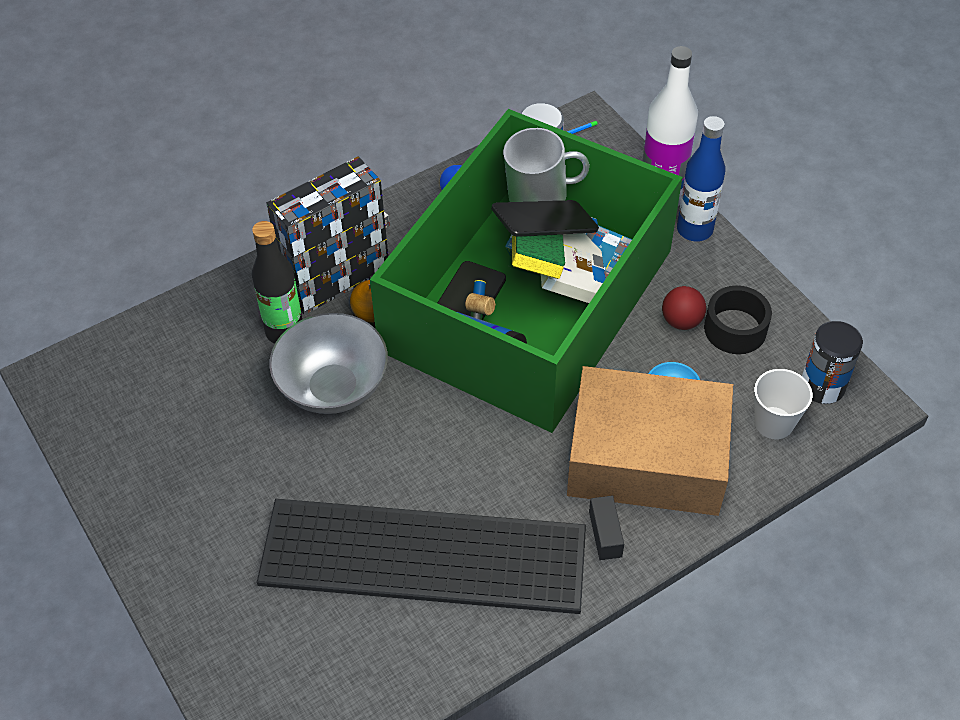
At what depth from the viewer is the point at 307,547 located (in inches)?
70.68

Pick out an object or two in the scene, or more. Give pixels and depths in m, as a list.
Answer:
- cylinder (480, 304): 1.979 m
- bottle (672, 120): 2.019 m

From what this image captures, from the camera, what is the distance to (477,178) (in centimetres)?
205.3

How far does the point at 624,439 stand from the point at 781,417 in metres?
0.230

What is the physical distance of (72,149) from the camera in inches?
140.24

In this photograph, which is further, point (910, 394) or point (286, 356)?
point (910, 394)

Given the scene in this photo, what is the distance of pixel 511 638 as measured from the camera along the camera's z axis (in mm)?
1733

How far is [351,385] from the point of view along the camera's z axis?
1.969 metres

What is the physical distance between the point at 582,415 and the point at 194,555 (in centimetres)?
56.5

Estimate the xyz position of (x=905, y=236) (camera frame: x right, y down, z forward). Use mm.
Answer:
(1077, -313, 3351)

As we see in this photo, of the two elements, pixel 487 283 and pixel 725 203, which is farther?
pixel 725 203

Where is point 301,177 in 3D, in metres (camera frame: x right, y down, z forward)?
(-0.471, -0.482, 3.493)

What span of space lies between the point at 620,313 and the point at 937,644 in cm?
120.2

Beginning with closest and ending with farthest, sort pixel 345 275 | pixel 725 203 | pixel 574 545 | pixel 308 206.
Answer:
pixel 574 545, pixel 308 206, pixel 345 275, pixel 725 203

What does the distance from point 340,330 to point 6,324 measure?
1544 millimetres

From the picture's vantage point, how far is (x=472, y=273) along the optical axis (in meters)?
2.085

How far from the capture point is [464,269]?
2.090 m

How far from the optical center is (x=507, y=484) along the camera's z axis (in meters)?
1.870
